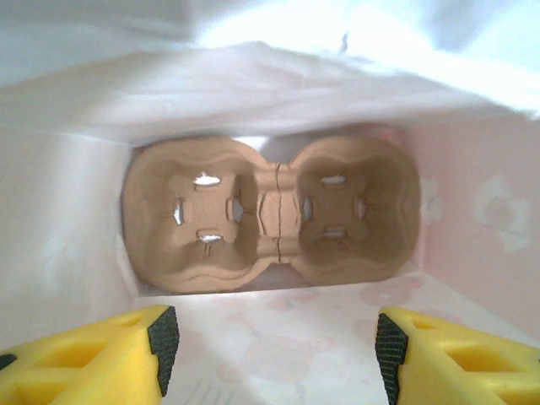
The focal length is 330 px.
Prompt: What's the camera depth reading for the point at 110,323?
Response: The camera is 8 centimetres from the point at 110,323.

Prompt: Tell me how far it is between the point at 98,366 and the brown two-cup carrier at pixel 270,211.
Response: roughly 17 centimetres

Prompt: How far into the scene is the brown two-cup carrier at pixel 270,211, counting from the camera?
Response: Close to 23 centimetres.

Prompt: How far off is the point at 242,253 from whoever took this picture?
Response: It's roughly 24 centimetres from the lens.

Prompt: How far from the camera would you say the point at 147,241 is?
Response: 23 centimetres.

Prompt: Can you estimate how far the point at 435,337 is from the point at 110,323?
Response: About 7 centimetres, straight-line.

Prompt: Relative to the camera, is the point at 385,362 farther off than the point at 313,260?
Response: no

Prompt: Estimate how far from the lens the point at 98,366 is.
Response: It's 6 centimetres away.

